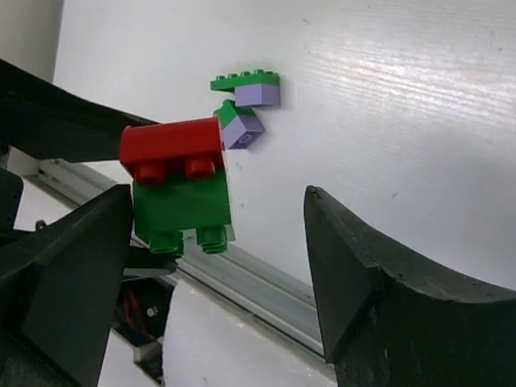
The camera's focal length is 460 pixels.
Question: Which side of the green brick at (249, 77), right or left from the camera's view, can a gripper come in from sideways with no risk of bumping the red lego at (160, 150)?
Answer: right

Question: Which side edge of the image is the green brick at (249, 77) not nearer to than the red lego at (160, 150), right or left?
Answer: left

Question: Cutting away the image from the bottom up, is the green brick at (249, 77) gone before the red lego at (160, 150)?
Answer: no

Question: Scanning this photo from top to bottom, which do you reach first, the green brick at (249, 77) or the red lego at (160, 150)?
Answer: the green brick

